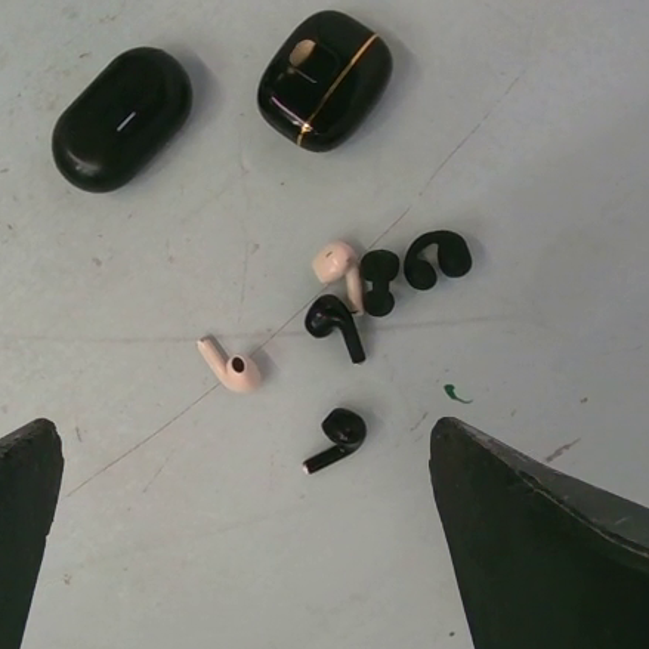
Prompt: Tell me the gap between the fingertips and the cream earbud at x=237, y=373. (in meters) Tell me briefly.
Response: I'd put it at 0.109 m.

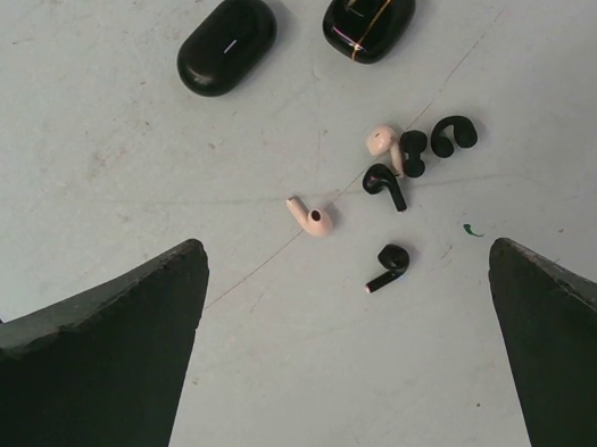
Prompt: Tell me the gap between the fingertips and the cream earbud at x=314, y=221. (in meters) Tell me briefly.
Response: I'd put it at 0.127 m.

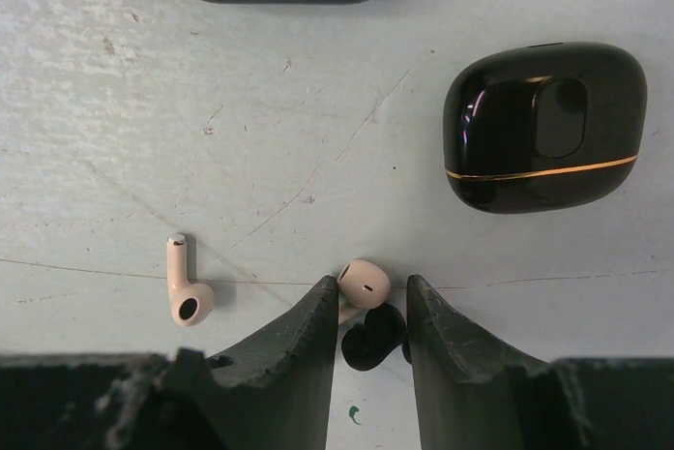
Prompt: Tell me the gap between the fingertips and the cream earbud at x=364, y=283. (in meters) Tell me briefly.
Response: I'd put it at 0.008 m.

